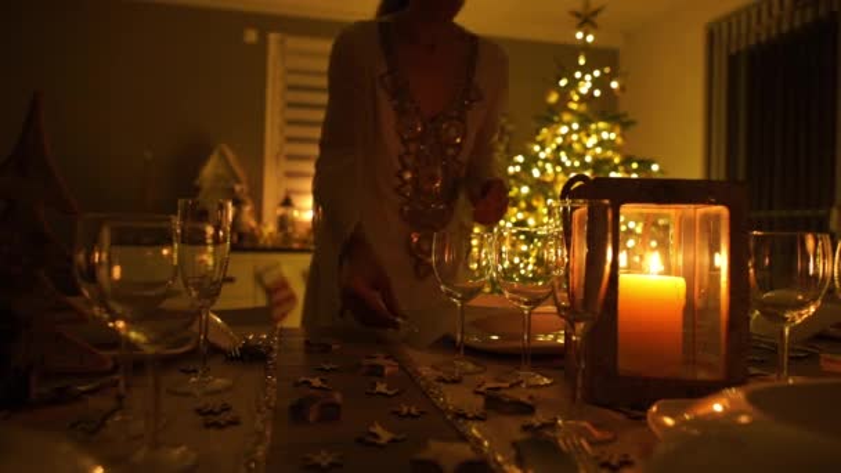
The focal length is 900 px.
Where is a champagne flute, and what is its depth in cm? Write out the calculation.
Location: (583, 274)
Opposite edges: (574, 407), (585, 202)
Apparent span = √((585 − 574)² + (407 − 202)²) = 205 px
Physical span ≈ 21.4 cm
Depth = focal length × physical span / apparent span = 900 × 21.4 / 205 = 94.0 cm
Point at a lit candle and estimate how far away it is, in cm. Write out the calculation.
Location: (650, 322)
Opposite edges: (649, 376), (653, 253)
Apparent span = √((653 − 649)² + (376 − 253)²) = 123 px
Physical span ≈ 13.8 cm
Depth = focal length × physical span / apparent span = 900 × 13.8 / 123 = 101.0 cm
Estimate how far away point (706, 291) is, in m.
1.034
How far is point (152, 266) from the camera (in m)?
0.852
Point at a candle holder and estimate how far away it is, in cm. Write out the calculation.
Location: (670, 289)
Opposite edges: (656, 400), (678, 181)
Apparent span = √((678 − 656)² + (400 − 181)²) = 220 px
Physical span ≈ 24.7 cm
Depth = focal length × physical span / apparent span = 900 × 24.7 / 220 = 101.0 cm
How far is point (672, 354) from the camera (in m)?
1.001
